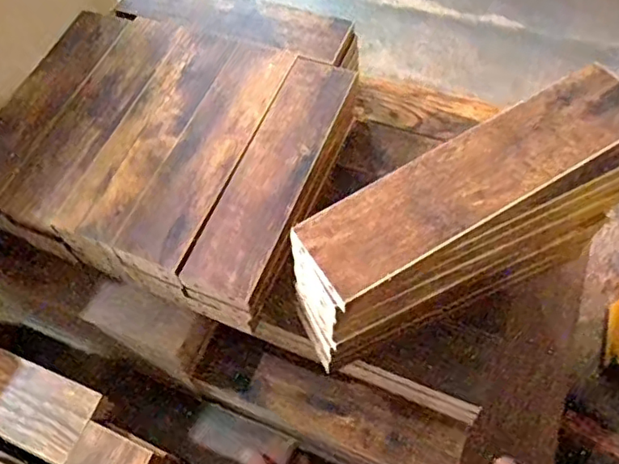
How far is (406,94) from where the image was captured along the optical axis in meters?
0.64

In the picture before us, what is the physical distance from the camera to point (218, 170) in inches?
20.10

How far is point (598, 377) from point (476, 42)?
0.65m

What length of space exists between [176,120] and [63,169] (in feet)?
0.36

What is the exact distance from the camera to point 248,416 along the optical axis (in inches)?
23.38

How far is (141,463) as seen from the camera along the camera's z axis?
1.454 ft

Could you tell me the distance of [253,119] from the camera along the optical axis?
0.53 metres

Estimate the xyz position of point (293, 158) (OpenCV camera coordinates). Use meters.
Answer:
(-0.014, -0.065, 0.516)

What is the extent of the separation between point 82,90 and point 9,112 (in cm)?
7.1

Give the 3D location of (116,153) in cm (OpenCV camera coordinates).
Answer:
(-17.5, -7.1, 52.1)

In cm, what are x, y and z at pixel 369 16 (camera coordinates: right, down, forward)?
(11.3, -41.0, 112.7)

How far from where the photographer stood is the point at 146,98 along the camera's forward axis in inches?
21.80

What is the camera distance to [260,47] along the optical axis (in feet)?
1.88

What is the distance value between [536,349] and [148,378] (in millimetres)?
480

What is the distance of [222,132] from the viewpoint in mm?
531

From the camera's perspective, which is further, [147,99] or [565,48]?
[565,48]

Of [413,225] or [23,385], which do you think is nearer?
[413,225]

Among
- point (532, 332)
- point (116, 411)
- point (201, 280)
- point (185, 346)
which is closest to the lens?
point (201, 280)

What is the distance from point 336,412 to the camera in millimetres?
540

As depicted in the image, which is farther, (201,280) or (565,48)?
(565,48)

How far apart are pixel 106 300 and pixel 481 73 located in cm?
82.7

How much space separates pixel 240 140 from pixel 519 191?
0.25 metres

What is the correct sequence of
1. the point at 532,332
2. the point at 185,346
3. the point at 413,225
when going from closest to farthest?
1. the point at 413,225
2. the point at 185,346
3. the point at 532,332
